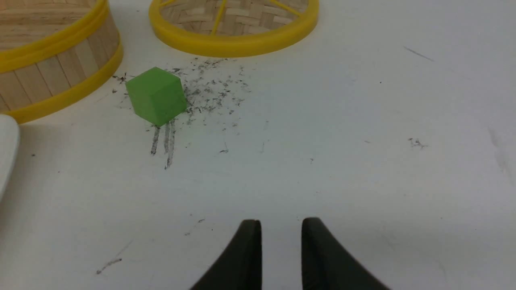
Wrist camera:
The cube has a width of 2 inches.
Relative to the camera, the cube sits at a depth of 12 inches.
